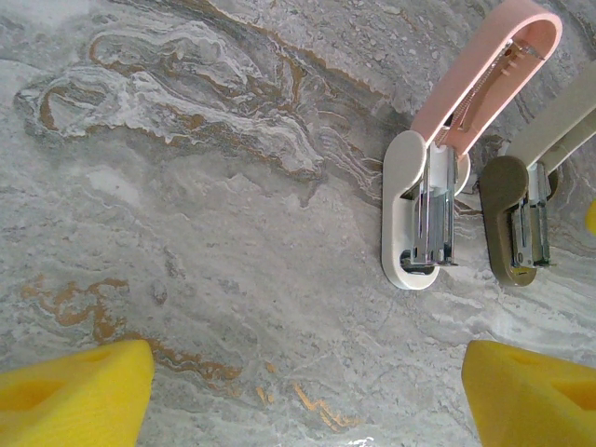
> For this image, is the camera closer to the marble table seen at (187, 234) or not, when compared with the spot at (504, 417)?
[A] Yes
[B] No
B
